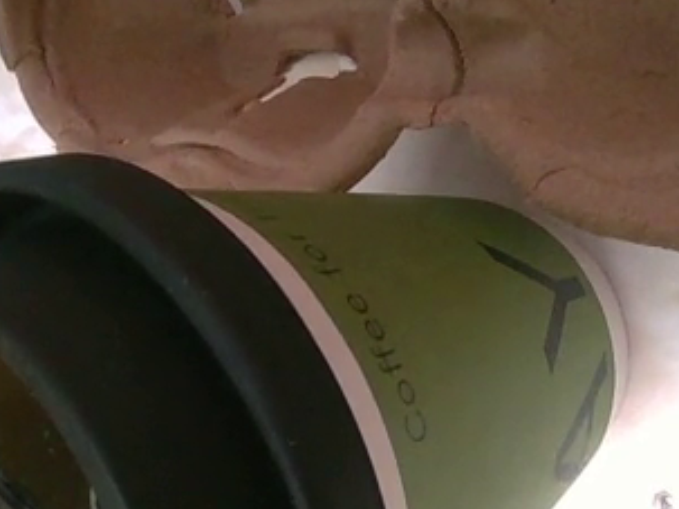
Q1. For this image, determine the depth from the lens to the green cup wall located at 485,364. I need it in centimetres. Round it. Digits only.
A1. 11

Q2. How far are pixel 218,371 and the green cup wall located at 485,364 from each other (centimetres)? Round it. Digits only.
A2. 4

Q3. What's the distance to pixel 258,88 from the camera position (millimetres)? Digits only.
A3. 214

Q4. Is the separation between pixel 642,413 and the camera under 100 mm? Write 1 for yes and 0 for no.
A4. 0

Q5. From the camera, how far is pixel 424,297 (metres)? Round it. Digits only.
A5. 0.11

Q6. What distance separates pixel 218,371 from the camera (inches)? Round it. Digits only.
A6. 3

